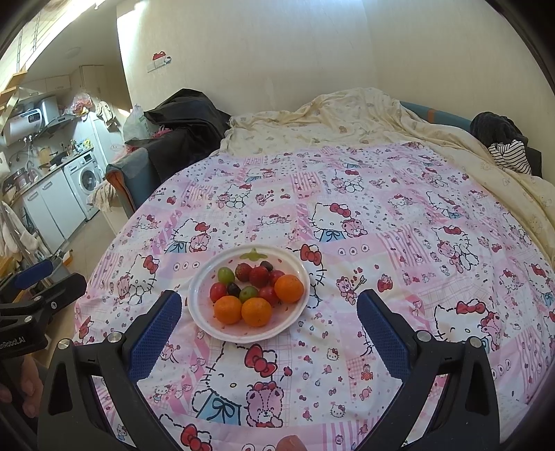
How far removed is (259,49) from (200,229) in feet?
4.872

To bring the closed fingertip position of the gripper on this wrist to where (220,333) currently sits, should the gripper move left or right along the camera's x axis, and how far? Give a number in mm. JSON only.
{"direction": "left", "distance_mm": 69}

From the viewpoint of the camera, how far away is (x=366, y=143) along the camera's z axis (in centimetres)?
88.7

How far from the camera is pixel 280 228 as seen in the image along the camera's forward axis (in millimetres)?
448

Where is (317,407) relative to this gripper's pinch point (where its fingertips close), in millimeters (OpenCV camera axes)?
(53, 161, 46)

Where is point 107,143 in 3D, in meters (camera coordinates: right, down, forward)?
(-2.343, -1.258, 2.247)

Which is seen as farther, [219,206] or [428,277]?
[219,206]

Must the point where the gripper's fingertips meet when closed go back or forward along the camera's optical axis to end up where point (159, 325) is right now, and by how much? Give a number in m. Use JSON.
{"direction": "back", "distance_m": 0.044}

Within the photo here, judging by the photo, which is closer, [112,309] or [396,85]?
[112,309]

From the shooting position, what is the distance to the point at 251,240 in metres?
0.434

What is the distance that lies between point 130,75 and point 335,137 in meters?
1.718

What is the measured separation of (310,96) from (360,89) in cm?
38.6

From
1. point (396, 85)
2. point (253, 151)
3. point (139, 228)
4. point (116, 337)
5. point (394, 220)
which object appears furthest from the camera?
point (396, 85)

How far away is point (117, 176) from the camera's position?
19.96 inches

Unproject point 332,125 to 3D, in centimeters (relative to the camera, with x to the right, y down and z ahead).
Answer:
(38.5, -64.1, 115.2)

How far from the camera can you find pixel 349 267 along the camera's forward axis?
333 millimetres

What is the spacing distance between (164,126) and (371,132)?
119.6 cm

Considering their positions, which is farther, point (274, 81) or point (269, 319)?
point (274, 81)

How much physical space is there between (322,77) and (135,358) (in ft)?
5.773

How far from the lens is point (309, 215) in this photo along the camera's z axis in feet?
1.552

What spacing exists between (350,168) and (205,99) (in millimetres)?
1117

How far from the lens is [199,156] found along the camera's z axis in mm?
1116

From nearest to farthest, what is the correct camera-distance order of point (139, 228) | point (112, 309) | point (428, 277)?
point (428, 277) → point (112, 309) → point (139, 228)

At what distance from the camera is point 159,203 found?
21.39 inches

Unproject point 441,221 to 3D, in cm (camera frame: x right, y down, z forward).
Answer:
(38.1, -2.0, 36.0)

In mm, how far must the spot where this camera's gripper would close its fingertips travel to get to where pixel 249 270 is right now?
235

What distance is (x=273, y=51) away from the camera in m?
1.160
